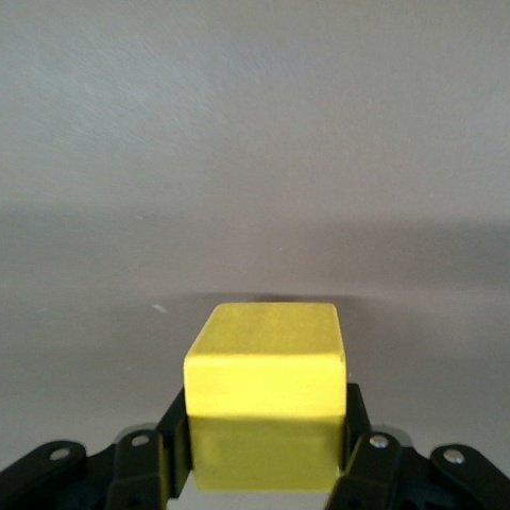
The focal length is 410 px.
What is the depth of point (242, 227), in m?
0.20
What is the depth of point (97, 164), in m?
0.19
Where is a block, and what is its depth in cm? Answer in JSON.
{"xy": [264, 366], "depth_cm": 12.5}
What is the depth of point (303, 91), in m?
0.18
